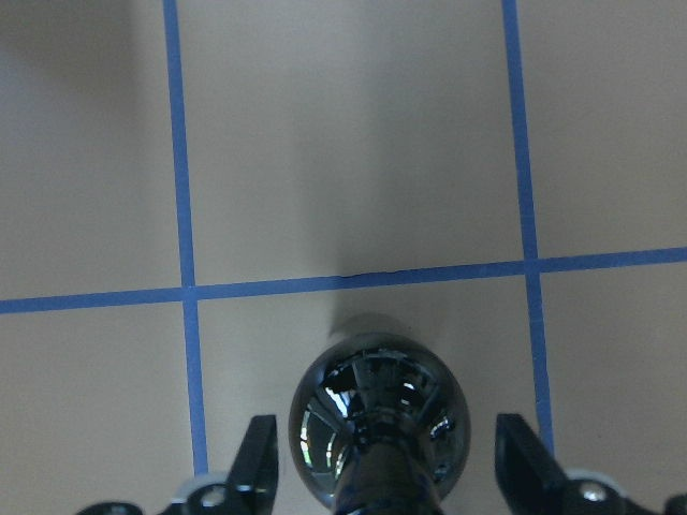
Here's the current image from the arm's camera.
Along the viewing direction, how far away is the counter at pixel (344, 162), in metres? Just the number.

0.350

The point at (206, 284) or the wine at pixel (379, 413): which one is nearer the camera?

wine at pixel (379, 413)

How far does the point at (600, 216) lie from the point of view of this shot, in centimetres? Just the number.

34.3

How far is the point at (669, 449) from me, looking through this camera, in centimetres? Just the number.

33.8

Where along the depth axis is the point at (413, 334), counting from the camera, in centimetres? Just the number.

34.6

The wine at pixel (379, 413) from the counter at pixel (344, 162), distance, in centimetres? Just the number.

20.7

